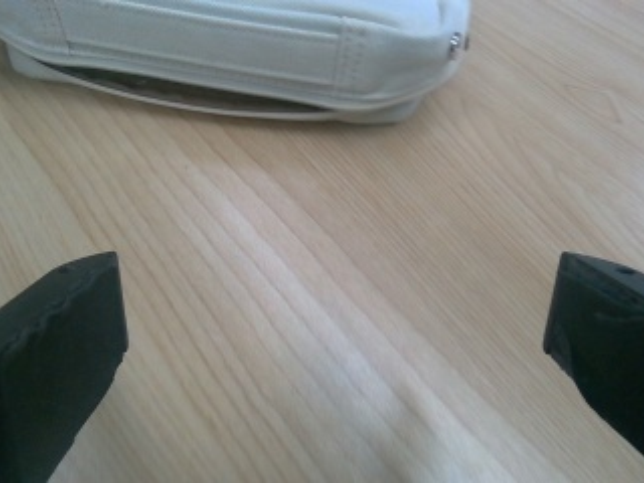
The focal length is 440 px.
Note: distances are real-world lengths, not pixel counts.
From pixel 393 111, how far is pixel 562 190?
0.080 m

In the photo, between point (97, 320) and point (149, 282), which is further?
point (149, 282)

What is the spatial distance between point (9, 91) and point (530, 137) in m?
0.250

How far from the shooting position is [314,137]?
20.0 centimetres

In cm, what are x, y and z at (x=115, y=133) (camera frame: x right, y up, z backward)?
(-9.4, 4.9, -19.4)

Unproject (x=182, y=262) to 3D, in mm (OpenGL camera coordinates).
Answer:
(-54, -8, -164)

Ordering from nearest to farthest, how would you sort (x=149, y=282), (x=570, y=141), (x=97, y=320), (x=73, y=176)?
(x=97, y=320)
(x=149, y=282)
(x=73, y=176)
(x=570, y=141)

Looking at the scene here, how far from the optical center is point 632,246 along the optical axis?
183 mm

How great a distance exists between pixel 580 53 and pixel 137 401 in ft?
0.891

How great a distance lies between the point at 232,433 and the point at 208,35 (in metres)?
0.146

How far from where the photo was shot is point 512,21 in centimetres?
25.3

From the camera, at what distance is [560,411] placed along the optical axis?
14.8cm

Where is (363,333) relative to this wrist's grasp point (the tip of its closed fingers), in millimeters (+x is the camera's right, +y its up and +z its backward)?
(13, -24, -44)

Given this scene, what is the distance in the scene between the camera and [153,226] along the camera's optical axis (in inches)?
6.74

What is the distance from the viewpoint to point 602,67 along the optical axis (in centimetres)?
23.8

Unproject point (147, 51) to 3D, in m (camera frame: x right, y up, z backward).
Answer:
(-0.072, 0.079, -0.176)

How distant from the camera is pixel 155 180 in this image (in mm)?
182

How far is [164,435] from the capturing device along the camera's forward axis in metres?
0.135

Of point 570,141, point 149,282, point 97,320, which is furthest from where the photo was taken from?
point 570,141

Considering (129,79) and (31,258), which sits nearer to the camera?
(31,258)

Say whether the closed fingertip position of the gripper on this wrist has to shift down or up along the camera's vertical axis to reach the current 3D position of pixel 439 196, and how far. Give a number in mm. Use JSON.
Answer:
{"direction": "up", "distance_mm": 28}

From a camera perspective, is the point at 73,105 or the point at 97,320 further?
the point at 73,105

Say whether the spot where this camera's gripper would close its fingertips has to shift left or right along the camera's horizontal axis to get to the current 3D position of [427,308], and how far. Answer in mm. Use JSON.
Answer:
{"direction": "right", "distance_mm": 37}

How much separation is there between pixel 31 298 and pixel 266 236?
0.352 ft

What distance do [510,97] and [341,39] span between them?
0.336 ft

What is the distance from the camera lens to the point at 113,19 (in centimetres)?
16.9

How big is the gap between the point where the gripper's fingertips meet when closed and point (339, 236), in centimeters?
6.3
